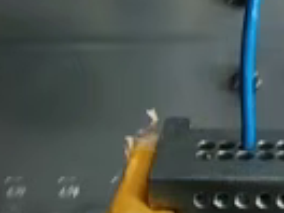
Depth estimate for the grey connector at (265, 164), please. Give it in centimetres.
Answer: Depth: 11.3 cm.
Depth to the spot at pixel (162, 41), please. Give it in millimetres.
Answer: The camera is 223 mm from the spot at pixel (162, 41).
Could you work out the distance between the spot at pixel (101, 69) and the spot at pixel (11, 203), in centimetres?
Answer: The distance is about 6.3 cm.
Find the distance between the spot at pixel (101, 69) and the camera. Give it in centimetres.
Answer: Depth: 23.1 cm.
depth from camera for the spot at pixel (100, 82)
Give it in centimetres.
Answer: Roughly 23.3 cm.
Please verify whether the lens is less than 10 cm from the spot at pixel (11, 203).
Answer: No
